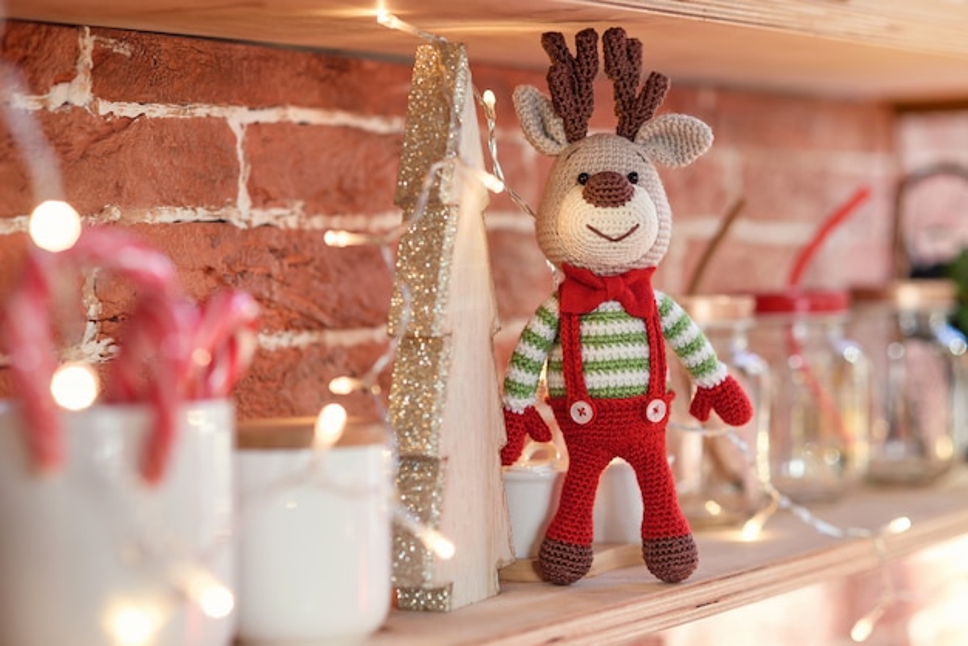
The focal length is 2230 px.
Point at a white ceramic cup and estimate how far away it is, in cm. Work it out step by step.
Position in the image: (532, 496)
Opposite edges: (523, 557), (540, 444)
Size in pixels = √((540 − 523)² + (557 − 444)²) = 114 px
Actual size ≈ 6.3 cm
Depth = focal length × actual size ÷ size in pixels = 2230 × 6.3 ÷ 114 = 123.2 cm
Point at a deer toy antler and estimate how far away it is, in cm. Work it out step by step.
Position in the image: (630, 82)
Opposite edges: (616, 27), (634, 138)
Size in pixels = √((634 − 616)² + (138 − 27)²) = 112 px
Actual size ≈ 5.9 cm
Depth = focal length × actual size ÷ size in pixels = 2230 × 5.9 ÷ 112 = 117.5 cm
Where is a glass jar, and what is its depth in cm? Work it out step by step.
Position in the image: (713, 444)
Opposite edges: (716, 524), (726, 295)
Size in pixels = √((726 − 716)² + (524 − 295)²) = 229 px
Actual size ≈ 14.7 cm
Depth = focal length × actual size ÷ size in pixels = 2230 × 14.7 ÷ 229 = 143.1 cm
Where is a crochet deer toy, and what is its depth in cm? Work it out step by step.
Position in the image: (608, 306)
Opposite edges: (594, 33), (650, 571)
Size in pixels = √((650 − 594)² + (571 − 33)²) = 541 px
Actual size ≈ 28.3 cm
Depth = focal length × actual size ÷ size in pixels = 2230 × 28.3 ÷ 541 = 116.7 cm
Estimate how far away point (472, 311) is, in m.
1.144
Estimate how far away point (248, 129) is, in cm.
126.5
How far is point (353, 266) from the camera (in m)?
1.327
